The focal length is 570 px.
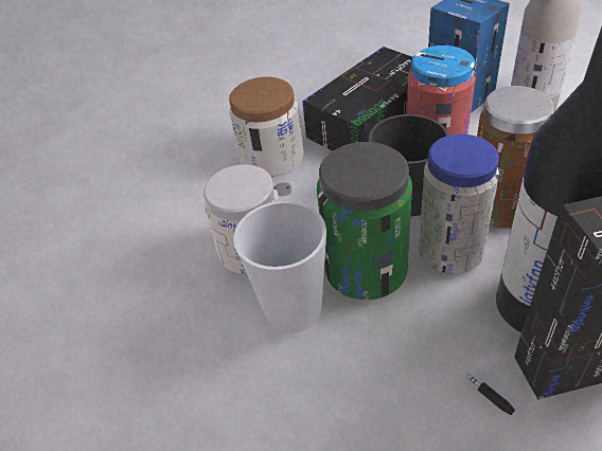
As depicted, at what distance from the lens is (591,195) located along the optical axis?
38.4 cm

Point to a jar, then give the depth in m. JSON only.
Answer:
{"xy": [457, 202], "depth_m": 0.493}

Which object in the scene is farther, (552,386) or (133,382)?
(133,382)

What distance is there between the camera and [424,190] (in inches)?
20.49

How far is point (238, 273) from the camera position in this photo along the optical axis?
59.6cm

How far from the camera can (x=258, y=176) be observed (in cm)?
55.5

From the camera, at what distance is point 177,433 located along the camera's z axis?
483 millimetres

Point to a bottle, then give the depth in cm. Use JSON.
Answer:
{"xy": [584, 141], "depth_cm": 37.0}

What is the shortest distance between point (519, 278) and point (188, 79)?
59.9 centimetres

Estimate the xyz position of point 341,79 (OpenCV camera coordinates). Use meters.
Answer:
(0.052, -0.187, 0.726)

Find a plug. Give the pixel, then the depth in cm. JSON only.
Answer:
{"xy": [493, 396], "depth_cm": 47.0}

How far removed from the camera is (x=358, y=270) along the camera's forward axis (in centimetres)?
52.0

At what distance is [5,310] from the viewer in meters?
0.592

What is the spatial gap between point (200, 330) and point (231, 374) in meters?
0.059

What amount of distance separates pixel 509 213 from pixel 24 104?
720 mm

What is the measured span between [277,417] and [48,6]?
994 millimetres

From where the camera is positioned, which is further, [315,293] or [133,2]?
[133,2]

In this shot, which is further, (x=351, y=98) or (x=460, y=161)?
(x=351, y=98)

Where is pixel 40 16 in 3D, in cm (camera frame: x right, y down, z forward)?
(-50.3, -40.5, 109.0)

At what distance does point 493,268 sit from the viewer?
22.41 inches
